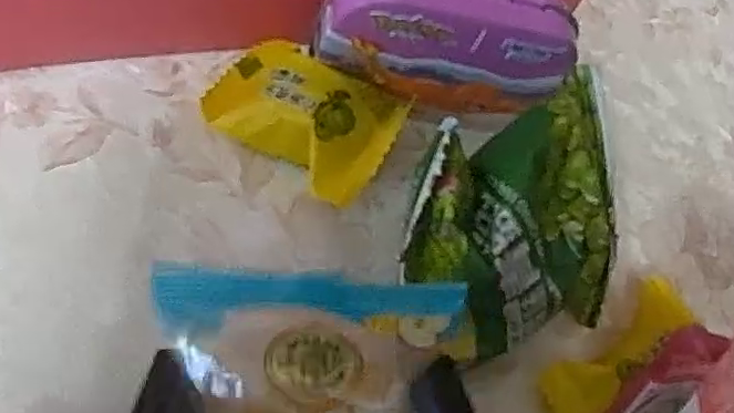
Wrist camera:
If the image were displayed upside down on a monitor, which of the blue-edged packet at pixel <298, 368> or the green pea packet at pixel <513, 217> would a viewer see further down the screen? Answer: The green pea packet.
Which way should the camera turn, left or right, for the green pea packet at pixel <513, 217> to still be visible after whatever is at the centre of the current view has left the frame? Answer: Right.
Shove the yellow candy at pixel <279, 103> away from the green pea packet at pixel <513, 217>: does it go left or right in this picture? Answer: Left.
